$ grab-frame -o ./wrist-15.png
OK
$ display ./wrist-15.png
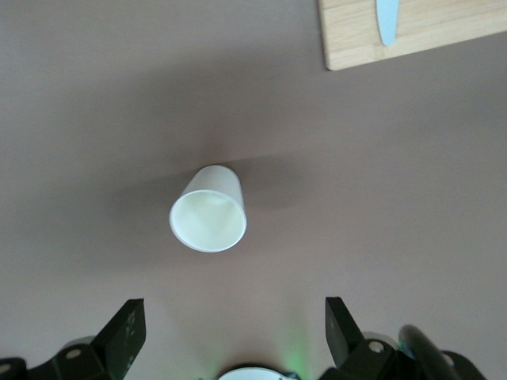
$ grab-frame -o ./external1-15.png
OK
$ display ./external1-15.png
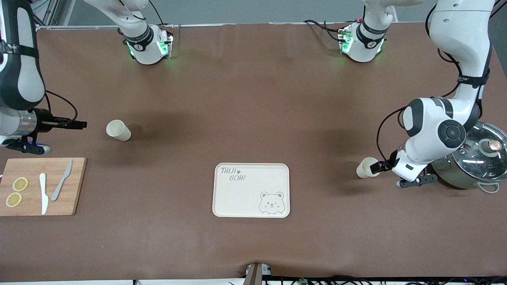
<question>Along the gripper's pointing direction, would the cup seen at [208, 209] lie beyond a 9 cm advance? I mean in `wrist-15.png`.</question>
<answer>Yes</answer>
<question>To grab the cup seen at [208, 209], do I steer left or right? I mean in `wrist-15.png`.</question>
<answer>Left</answer>
